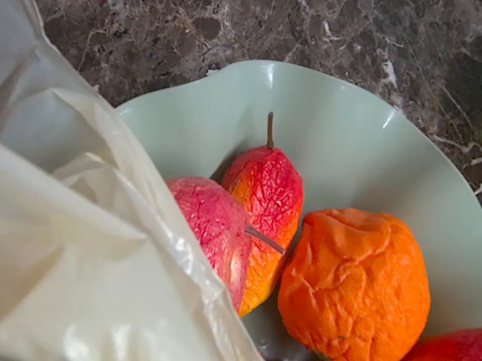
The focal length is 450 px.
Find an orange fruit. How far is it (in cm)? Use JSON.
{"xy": [356, 283], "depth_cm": 18.7}
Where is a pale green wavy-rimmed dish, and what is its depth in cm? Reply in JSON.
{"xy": [369, 162], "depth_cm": 23.6}
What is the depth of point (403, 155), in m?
0.232
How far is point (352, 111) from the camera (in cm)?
22.4
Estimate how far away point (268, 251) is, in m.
0.201
